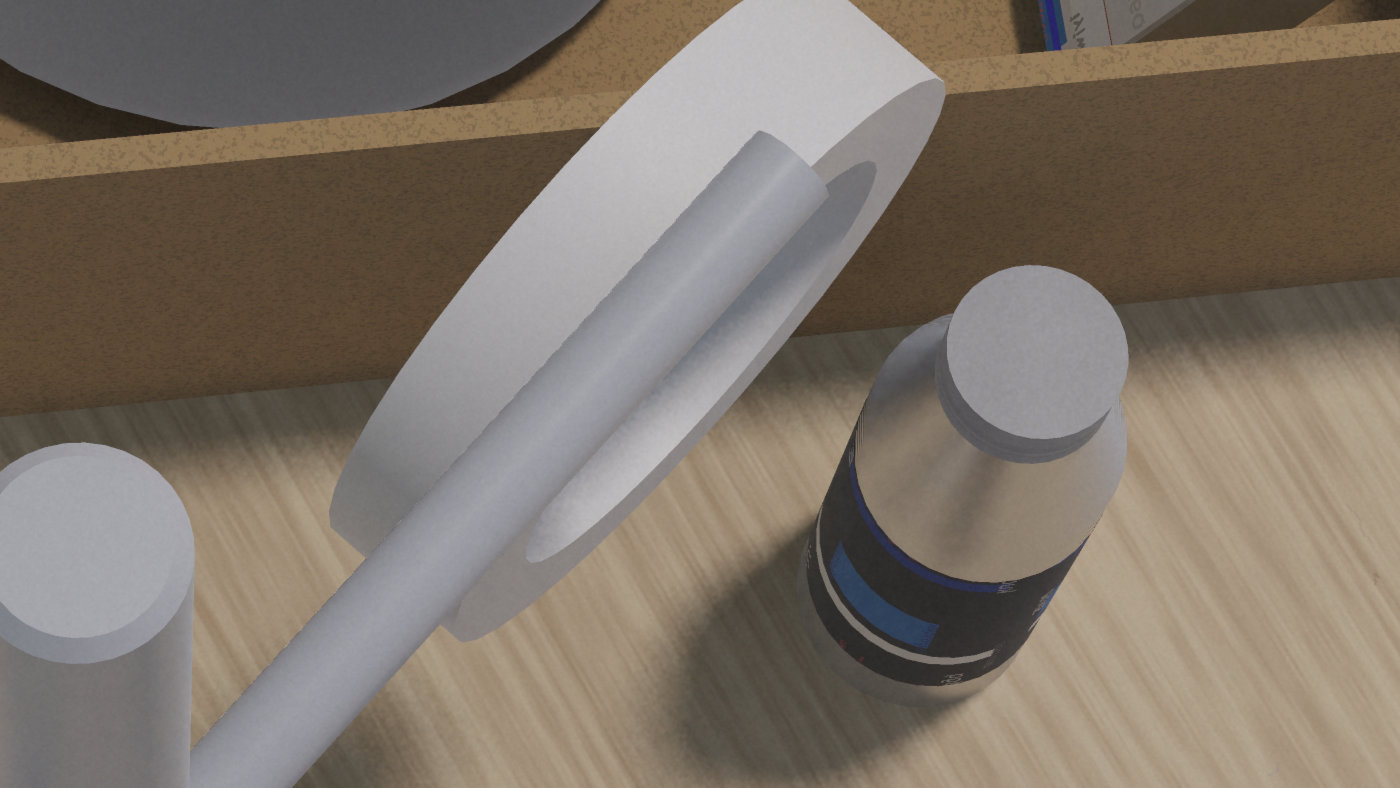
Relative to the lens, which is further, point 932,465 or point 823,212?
point 932,465

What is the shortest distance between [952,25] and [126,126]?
0.533 ft

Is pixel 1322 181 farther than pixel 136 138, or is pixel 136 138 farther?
pixel 1322 181

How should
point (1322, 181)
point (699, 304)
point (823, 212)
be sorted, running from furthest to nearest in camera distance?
point (1322, 181), point (823, 212), point (699, 304)

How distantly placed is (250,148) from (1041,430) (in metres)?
0.139

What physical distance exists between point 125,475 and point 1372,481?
50.7cm

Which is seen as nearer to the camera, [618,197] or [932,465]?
[618,197]

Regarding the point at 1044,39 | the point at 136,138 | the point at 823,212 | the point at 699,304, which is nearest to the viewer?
the point at 699,304

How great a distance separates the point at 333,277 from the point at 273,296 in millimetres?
13

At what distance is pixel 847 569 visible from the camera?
2.880 feet

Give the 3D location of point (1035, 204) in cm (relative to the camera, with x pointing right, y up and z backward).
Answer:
(6.1, 3.4, -89.1)

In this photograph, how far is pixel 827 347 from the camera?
37.16 inches

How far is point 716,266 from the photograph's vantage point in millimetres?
642

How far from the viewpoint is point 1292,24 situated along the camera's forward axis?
931 millimetres

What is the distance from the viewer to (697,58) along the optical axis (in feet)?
2.193

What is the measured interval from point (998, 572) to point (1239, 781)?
107mm

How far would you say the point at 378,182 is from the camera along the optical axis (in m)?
0.834

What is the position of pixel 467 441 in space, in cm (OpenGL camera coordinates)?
(-3.1, -0.6, -66.6)

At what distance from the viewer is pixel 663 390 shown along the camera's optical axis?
0.746 metres

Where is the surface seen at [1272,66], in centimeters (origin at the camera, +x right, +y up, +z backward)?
(9.8, 5.6, -84.2)

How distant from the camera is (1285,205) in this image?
91.1 centimetres

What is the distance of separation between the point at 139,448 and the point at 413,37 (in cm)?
9.4

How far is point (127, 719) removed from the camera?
49.4 cm
